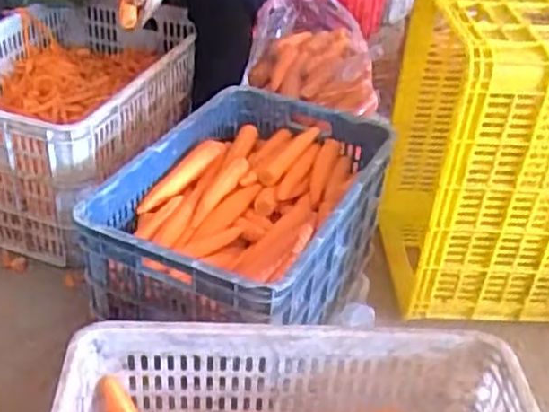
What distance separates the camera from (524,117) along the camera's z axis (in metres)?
1.050

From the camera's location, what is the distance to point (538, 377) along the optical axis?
122.3 cm

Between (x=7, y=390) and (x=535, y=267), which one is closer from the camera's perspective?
(x=7, y=390)

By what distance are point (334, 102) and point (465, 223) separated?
0.528 metres

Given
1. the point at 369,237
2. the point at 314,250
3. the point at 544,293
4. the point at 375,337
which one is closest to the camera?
the point at 375,337

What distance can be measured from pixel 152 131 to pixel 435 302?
0.666m

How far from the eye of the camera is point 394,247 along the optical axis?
4.882 feet

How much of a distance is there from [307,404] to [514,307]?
51.6 centimetres

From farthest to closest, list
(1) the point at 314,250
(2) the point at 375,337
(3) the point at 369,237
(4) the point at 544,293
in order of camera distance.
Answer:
(3) the point at 369,237
(4) the point at 544,293
(1) the point at 314,250
(2) the point at 375,337

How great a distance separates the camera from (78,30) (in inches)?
68.27

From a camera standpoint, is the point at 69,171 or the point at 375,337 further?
the point at 69,171

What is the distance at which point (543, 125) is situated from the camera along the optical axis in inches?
41.63

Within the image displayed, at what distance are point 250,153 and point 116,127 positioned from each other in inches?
10.42

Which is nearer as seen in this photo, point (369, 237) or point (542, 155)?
point (542, 155)

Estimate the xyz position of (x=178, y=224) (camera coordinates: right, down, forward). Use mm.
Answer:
(-164, 32, 1196)

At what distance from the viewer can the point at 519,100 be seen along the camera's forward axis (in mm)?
1034

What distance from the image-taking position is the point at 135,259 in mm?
1018

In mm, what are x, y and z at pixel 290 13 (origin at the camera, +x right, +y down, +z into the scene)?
(36, -457, 1653)

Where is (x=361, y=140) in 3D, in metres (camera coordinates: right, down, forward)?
(0.172, -0.132, 1.422)

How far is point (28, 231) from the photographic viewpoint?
4.390 ft

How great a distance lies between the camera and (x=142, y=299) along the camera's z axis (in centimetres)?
106.5

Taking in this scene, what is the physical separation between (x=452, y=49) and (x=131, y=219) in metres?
0.675

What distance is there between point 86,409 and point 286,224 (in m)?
0.458
